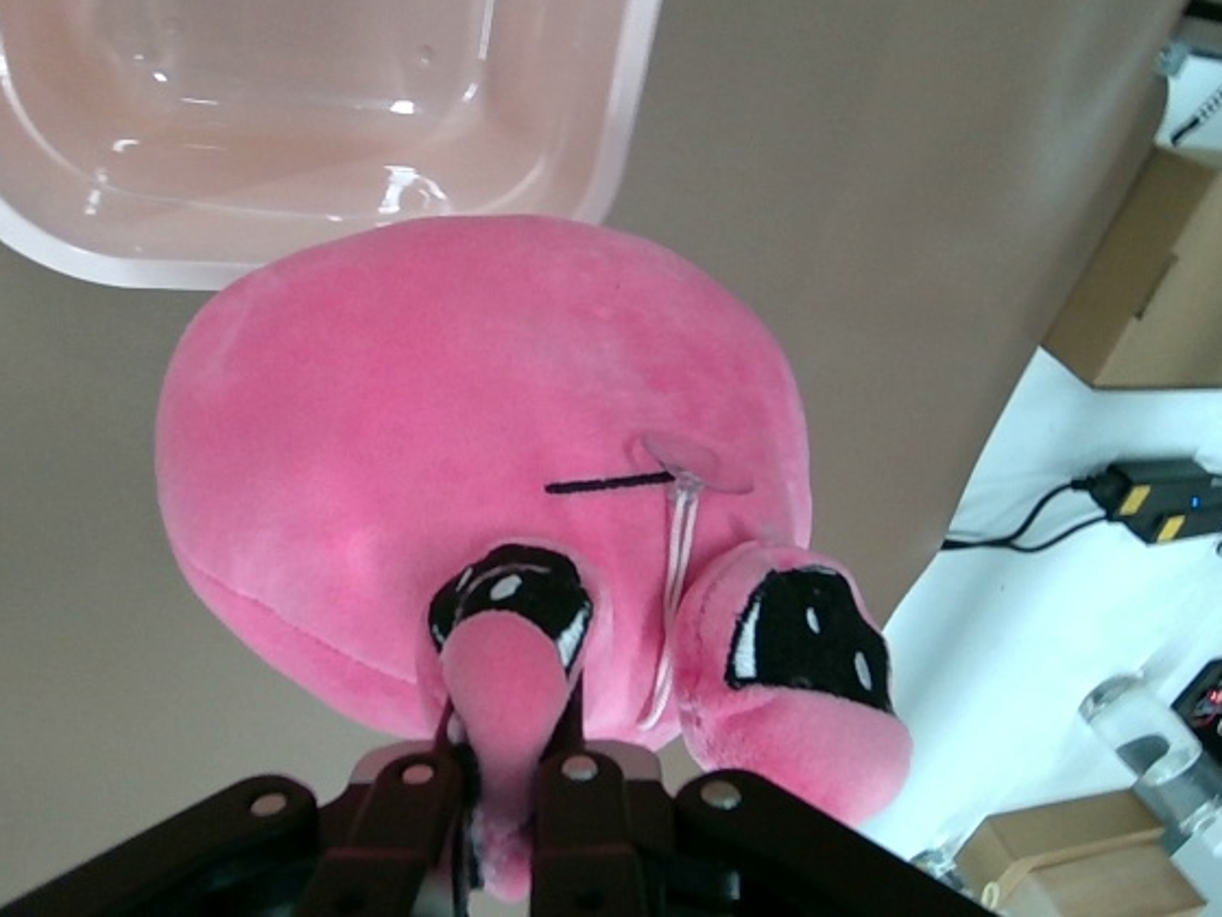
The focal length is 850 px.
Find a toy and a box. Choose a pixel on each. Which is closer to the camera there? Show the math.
Toy: at (485, 459), depth ≈ 18.8 cm
Box: at (1164, 311), depth ≈ 62.0 cm
Compare the depths: 18.8 < 62.0
Closer: toy
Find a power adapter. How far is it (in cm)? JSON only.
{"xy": [1168, 501], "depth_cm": 86.5}
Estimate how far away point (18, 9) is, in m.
0.348
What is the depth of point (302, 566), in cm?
18.8
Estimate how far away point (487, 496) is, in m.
0.184
